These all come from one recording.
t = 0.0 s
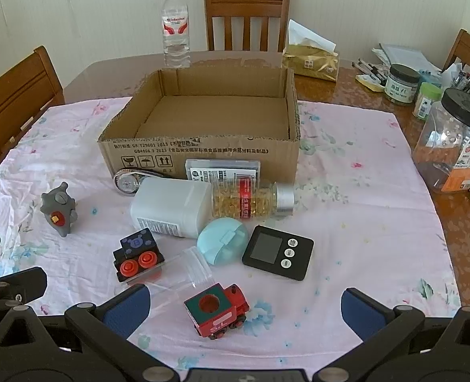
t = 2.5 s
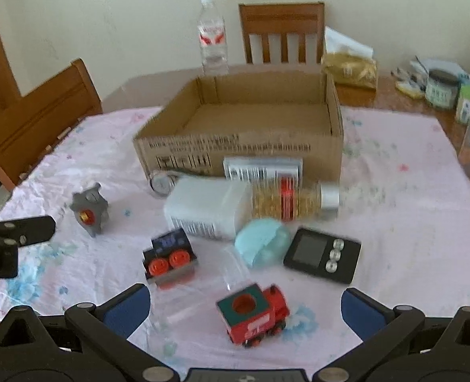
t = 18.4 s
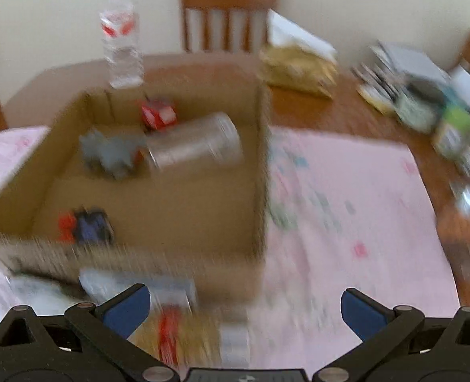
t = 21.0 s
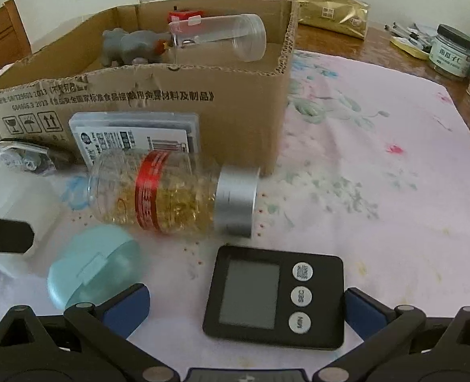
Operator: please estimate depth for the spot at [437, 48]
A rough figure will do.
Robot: It's about 35 centimetres away.
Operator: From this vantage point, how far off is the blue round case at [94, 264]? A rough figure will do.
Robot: 13 centimetres, roughly.
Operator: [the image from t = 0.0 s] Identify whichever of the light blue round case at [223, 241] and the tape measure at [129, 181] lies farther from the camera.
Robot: Looks like the tape measure.
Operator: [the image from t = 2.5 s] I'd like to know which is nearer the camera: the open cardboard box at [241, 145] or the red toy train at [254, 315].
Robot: Going with the red toy train.
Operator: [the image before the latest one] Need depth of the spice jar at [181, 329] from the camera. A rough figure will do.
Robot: Roughly 18 centimetres from the viewpoint.
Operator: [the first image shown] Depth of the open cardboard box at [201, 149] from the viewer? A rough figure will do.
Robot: Its depth is about 35 centimetres.
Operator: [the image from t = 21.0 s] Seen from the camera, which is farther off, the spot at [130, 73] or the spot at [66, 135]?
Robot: the spot at [66, 135]
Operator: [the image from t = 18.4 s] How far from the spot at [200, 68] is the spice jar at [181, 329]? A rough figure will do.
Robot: They're about 50 centimetres apart.
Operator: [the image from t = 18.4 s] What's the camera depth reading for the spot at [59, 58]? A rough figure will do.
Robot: Close to 120 centimetres.
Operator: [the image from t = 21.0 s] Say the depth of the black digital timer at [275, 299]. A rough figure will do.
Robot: Roughly 14 centimetres from the viewpoint.
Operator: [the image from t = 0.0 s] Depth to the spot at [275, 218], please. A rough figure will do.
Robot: Somewhere near 35 centimetres.
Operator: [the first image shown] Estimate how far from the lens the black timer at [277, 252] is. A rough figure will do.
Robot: Close to 31 centimetres.
